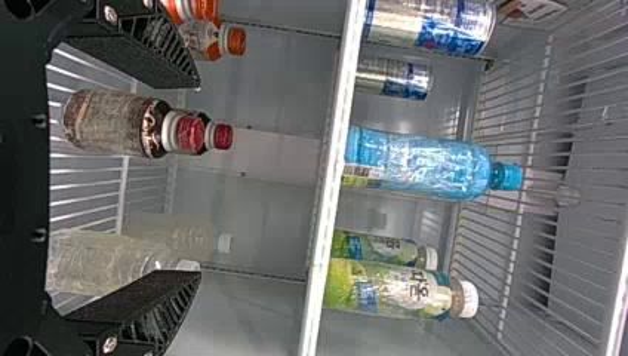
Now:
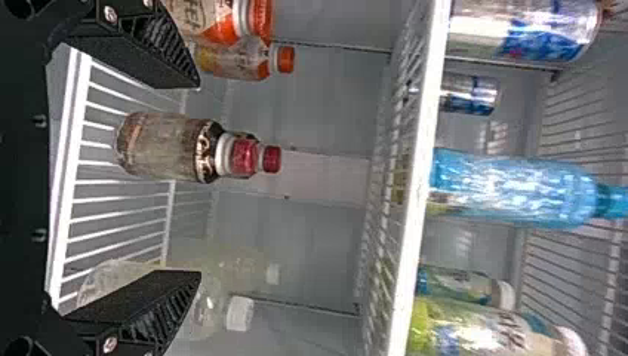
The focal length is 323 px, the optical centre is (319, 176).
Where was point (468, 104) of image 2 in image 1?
[404, 89]
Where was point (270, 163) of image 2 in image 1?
[221, 141]
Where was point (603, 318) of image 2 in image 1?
[507, 276]
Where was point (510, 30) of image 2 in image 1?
[423, 25]
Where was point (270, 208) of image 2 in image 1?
[226, 184]
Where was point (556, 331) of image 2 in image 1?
[458, 284]
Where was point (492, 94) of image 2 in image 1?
[424, 80]
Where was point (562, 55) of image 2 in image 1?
[467, 50]
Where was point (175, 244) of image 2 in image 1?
[130, 216]
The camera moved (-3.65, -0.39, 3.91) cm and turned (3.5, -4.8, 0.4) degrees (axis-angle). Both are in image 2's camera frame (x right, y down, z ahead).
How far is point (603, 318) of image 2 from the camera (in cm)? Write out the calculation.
Same point in image 1: (507, 276)
Lens distortion: small
With the camera's turn undone = (507, 276) rotated by (-3.5, 4.8, -0.4) degrees = (551, 303)
Disparity in x = 551 - 603 = -52 px
Pixels from centre = 551 - 319 = 232 px
Depth = (focal length * move right - pixels from centre * move ahead) / disparity = (323 * (-3.65) - 232 * 3.91) / (-52) = (-1178.95 - 907.12) / (-52) = -2086.07 / (-52) = 40.1 cm
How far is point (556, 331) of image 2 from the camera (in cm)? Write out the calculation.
Same point in image 1: (458, 284)
Lens distortion: small
With the camera's turn undone = (458, 284) rotated by (-3.5, 4.8, -0.4) degrees = (496, 310)
Disparity in x = 496 - 556 = -60 px
Pixels from centre = 496 - 319 = 177 px
Depth = (focal length * move right - pixels from centre * move ahead) / disparity = (323 * (-3.65) - 177 * 3.91) / (-60) = (-1178.95 - 692.07) / (-60) = -1871.02 / (-60) = 31.2 cm
